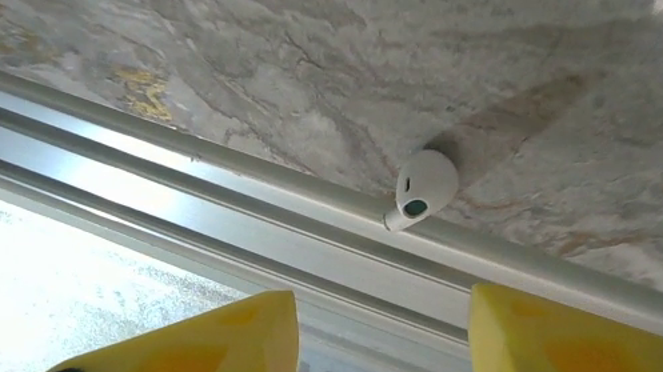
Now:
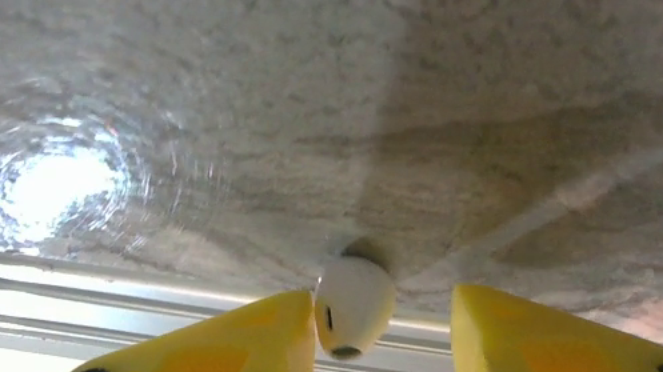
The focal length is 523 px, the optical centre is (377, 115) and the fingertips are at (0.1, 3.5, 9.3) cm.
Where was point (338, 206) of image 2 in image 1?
[444, 99]
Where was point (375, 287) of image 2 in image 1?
[443, 187]
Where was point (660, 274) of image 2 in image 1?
out of view
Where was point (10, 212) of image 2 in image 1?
[201, 87]
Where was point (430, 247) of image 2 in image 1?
[502, 150]
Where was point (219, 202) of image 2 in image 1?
[359, 88]
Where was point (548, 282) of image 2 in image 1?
[589, 200]
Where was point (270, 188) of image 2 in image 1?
[400, 77]
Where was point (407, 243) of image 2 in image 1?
[486, 145]
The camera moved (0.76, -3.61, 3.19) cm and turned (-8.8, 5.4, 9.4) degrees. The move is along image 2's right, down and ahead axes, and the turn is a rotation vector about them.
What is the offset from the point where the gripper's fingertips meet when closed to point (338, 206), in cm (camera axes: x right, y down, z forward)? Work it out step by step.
Same point in image 1: (444, 99)
Lens distortion: small
Corrected for the turn = (444, 99) rotated by (8.8, -5.4, -9.4) degrees = (385, 11)
Disparity in y = 11 - 206 = -195 px
Pixels from centre = 11 - 115 = -104 px
Depth = (focal length × move down - pixels from centre × move ahead) / disparity = (523 × (-3.61) - (-104) × 3.19) / (-195) = (-1888.03 - (-331.76)) / (-195) = -1556.27 / (-195) = 8.0 cm
Right of the camera = (x - centre x) × depth / focal length = (338 - 377) × 8.0 / 523 = -0.6 cm
Down from the camera = (y - centre y) × depth / focal length = (206 - 115) × 8.0 / 523 = 1.4 cm
Offset = (right, down, depth) - fingertips = (-0.6, 1.4, 8.0) - (0.1, 3.5, 9.3) = (-0.7, -2.1, -1.3) cm
Would closing now pinch that exact spot? no
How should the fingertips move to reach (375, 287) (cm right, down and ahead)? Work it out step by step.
Same point in image 1: (443, 187)
Lens distortion: small
Corrected for the turn = (443, 187) rotated by (8.8, -5.4, -9.4) degrees = (397, 99)
Disparity in y = 99 - 287 = -188 px
Pixels from centre = 99 - 115 = -16 px
Depth = (focal length × move down - pixels from centre × move ahead) / disparity = (523 × (-3.61) - (-16) × 3.19) / (-188) = (-1888.03 - (-51.04)) / (-188) = -1836.99 / (-188) = 9.8 cm
Right of the camera = (x - centre x) × depth / focal length = (375 - 377) × 9.8 / 523 = 0.0 cm
Down from the camera = (y - centre y) × depth / focal length = (287 - 115) × 9.8 / 523 = 3.2 cm
Offset = (right, down, depth) - fingertips = (0.0, 3.2, 9.8) - (0.1, 3.5, 9.3) = (-0.1, -0.3, 0.5) cm
Would closing now pinch that exact spot? maybe
